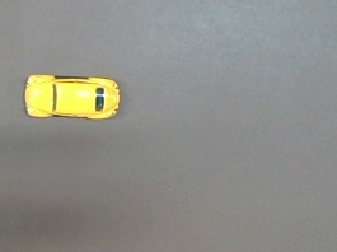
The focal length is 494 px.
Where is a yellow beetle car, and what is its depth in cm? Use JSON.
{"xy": [72, 98], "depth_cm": 53.2}
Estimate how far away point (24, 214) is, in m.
0.60
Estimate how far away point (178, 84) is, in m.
0.56
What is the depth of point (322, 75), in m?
0.55
